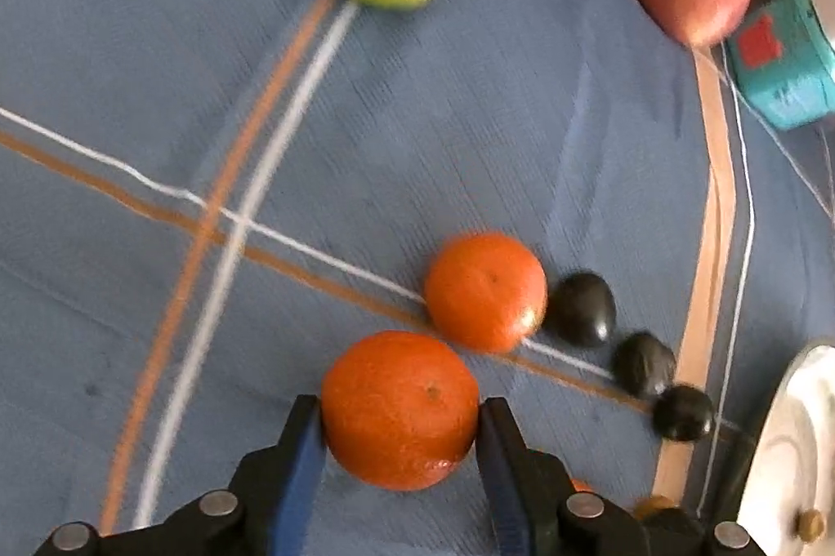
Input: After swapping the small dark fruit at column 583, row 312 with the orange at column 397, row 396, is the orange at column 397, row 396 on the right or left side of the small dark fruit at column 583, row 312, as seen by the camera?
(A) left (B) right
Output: (B)
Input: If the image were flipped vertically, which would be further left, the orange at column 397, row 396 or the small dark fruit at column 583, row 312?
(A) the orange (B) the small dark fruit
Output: (A)
